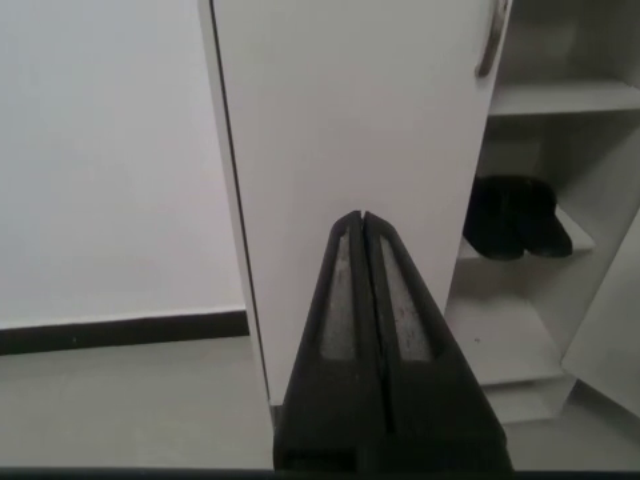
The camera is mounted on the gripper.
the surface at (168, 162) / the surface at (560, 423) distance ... 73.1 centimetres.
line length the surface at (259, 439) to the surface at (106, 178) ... 45.0 centimetres.
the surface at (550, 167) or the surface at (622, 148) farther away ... The surface at (550, 167).
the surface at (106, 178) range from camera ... 62.2 centimetres.
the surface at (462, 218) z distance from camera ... 42.4 centimetres.
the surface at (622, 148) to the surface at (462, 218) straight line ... 23.5 centimetres.
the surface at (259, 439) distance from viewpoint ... 67.7 centimetres.
